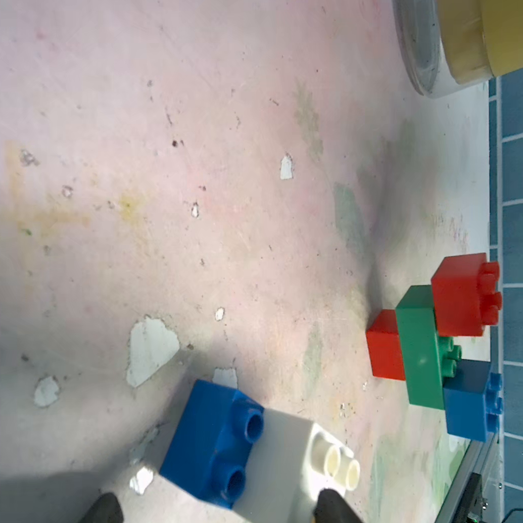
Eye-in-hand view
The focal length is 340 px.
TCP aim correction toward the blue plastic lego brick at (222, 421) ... 0.2 cm right / 1.3 cm up.
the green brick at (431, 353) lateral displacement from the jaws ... 11.7 cm right.
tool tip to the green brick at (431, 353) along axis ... 9.1 cm.
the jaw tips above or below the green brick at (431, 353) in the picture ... Below.
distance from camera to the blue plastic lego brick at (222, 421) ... 10.1 cm.
